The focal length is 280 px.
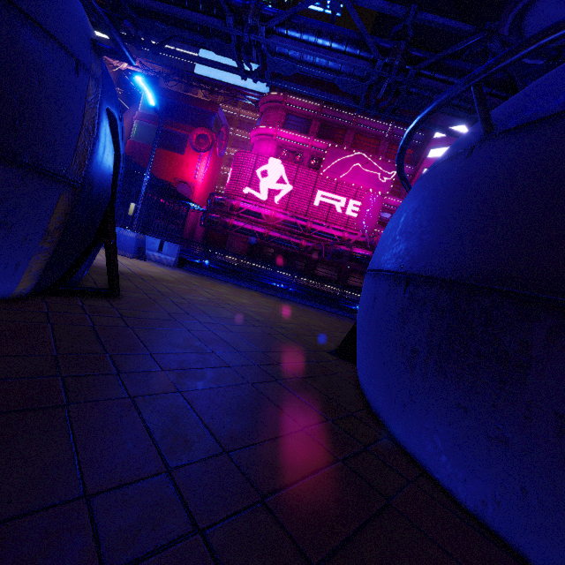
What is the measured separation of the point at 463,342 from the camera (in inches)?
87.3

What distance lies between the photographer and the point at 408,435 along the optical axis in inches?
109

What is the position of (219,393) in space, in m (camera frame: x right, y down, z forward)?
(-0.65, 1.15, 2.92)

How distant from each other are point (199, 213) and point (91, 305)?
167 ft

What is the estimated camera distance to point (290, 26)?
923 centimetres

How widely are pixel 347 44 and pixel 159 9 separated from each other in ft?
20.8

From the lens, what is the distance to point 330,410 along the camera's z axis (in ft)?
10.7

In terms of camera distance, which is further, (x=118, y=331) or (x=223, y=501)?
(x=118, y=331)

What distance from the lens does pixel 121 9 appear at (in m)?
10.0

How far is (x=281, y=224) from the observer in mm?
39281

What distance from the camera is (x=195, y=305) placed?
21.1 ft

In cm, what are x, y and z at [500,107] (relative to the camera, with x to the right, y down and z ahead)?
(245, -197, 317)

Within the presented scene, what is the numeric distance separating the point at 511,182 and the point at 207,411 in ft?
10.5

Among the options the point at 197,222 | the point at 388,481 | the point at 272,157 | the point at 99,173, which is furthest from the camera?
the point at 197,222

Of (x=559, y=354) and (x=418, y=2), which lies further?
(x=418, y=2)

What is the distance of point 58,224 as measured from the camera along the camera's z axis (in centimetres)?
374

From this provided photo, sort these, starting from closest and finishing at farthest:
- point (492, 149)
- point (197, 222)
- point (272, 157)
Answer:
1. point (492, 149)
2. point (272, 157)
3. point (197, 222)

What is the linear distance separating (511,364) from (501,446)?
580 mm

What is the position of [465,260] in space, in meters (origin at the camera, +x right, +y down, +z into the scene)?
(1.52, -0.18, 2.34)

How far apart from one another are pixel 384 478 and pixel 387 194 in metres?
40.9

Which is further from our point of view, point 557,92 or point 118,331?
point 118,331

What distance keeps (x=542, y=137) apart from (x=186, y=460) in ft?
11.8

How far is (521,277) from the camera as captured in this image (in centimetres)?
194
